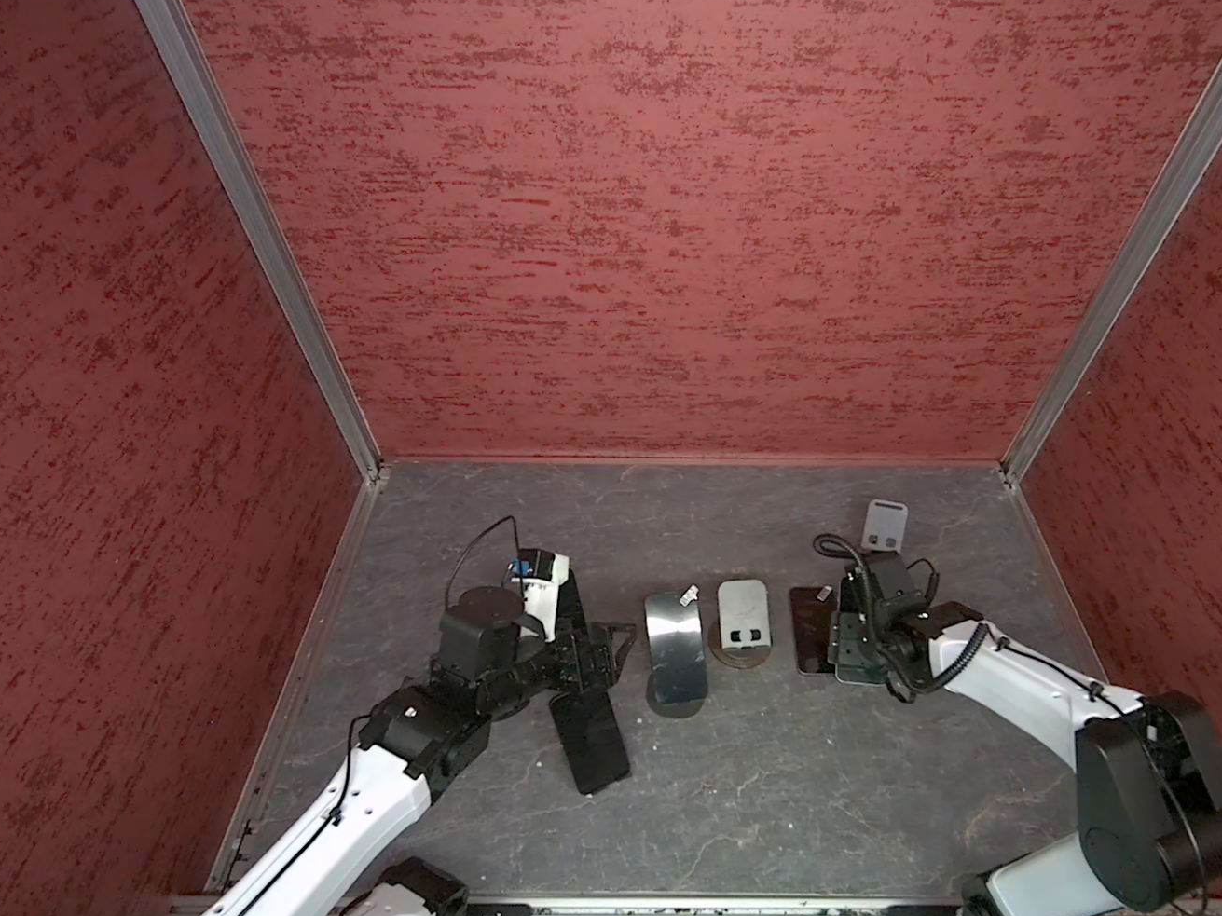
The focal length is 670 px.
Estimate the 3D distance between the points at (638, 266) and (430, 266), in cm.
29.9
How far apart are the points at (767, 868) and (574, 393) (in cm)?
77.0
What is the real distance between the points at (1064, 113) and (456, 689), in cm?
94.8
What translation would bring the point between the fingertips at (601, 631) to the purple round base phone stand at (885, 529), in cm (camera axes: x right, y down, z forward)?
41.2, -11.5, 26.4
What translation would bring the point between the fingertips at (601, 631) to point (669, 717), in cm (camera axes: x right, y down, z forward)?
7.9, 14.1, 15.2
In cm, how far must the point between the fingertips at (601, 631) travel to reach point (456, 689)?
22.4
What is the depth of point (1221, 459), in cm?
81.7
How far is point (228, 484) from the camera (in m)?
0.869
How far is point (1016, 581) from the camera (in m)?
1.082
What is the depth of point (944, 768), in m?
0.890
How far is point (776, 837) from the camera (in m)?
0.834
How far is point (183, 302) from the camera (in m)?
0.785
